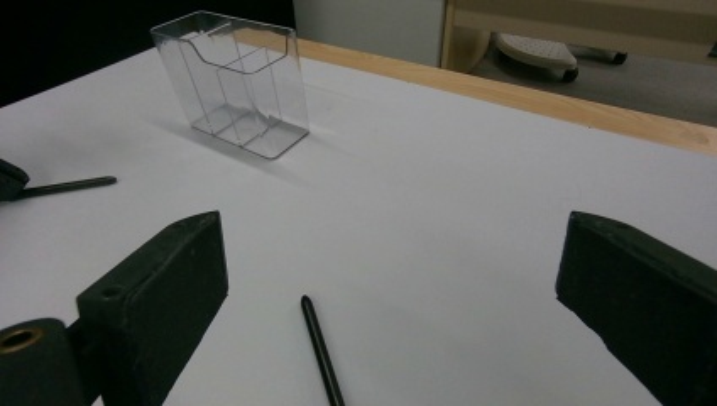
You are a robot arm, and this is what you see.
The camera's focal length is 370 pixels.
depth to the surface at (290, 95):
33 cm.
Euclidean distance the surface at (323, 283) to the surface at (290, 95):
18 cm.
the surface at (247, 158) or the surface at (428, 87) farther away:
The surface at (428, 87).
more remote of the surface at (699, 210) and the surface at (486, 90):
The surface at (486, 90).
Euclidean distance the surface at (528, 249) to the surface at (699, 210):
14 cm.
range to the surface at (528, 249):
26 cm.
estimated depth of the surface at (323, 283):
24 cm.
